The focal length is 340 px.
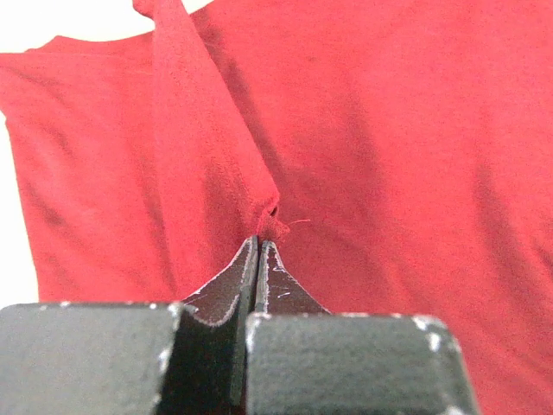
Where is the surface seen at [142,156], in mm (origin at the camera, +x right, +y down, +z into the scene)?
(-94, -37, 238)

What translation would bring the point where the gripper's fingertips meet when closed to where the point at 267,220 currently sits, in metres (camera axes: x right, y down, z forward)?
(0.002, -0.012, 0.008)

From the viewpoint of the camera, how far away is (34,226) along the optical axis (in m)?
0.240

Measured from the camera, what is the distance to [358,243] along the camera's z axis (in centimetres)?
21.3

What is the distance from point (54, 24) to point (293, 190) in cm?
23.2

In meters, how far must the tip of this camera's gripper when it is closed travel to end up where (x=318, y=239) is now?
0.075

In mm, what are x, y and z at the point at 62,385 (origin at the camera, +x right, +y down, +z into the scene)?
(-19, 15, 29)

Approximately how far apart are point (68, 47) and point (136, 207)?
0.142 metres

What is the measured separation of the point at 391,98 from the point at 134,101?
18.1cm

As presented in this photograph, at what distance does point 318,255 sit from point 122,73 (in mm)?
196

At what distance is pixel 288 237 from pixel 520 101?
0.171 metres

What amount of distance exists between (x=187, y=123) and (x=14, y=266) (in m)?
0.169

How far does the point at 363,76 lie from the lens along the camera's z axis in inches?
8.94

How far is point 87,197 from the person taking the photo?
239 mm

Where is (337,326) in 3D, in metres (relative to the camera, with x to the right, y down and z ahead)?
(0.006, 0.011, 0.033)

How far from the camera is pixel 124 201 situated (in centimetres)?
23.5

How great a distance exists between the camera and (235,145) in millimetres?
178

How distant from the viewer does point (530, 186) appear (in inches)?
8.08

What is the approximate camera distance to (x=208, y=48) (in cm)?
24.2

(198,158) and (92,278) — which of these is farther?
(92,278)

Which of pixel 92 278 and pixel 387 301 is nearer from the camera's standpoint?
pixel 387 301

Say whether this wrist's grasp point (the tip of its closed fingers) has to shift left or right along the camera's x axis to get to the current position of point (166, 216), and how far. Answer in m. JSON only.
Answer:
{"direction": "left", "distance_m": 0.062}

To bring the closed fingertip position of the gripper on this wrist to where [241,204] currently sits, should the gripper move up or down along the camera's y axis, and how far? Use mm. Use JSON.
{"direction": "up", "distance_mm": 20}

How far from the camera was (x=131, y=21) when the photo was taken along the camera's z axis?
25.5 centimetres
